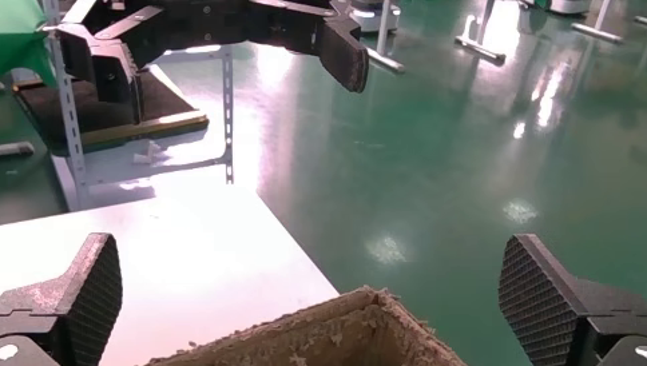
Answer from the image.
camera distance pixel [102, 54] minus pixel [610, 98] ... -3.92 m
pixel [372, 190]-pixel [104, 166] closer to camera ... pixel [104, 166]
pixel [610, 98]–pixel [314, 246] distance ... 2.87 m
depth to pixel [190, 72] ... 3.74 m
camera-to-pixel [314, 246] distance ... 2.26 m
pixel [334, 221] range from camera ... 2.44 m
